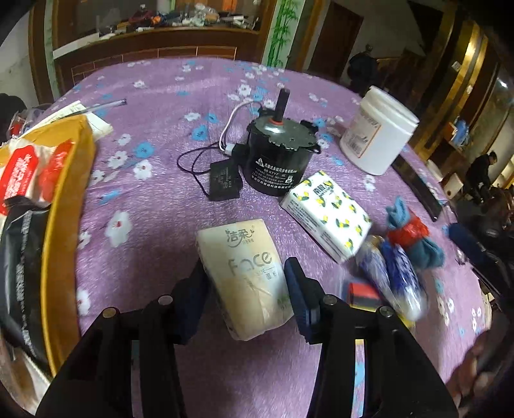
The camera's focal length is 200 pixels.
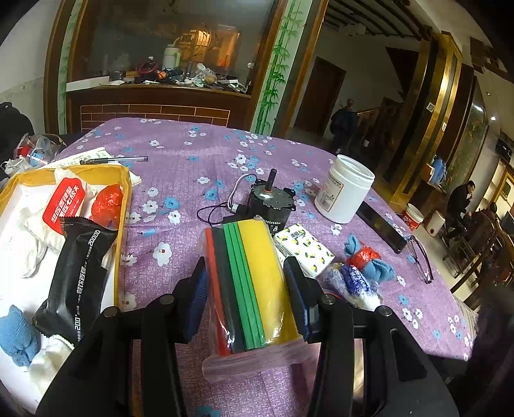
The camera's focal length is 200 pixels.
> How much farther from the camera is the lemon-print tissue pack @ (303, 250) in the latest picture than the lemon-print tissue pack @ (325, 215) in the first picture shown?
8.4 cm
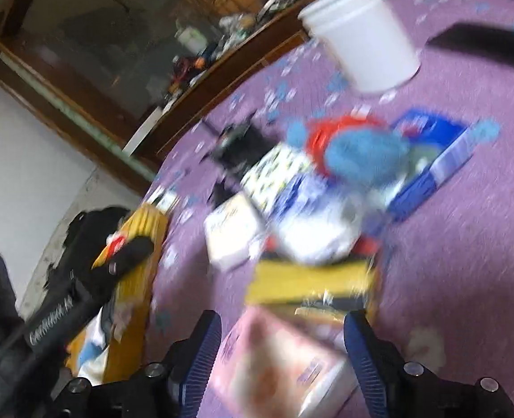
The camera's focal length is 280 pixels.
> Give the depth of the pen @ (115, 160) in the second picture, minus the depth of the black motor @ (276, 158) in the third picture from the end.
16.4 cm
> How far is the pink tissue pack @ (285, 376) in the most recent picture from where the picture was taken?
10.5 cm
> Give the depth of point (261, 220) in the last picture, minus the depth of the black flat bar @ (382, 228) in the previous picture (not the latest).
-15.0 cm
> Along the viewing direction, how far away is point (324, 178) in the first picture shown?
17.0 cm
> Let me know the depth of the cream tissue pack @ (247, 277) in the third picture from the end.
9.4 cm
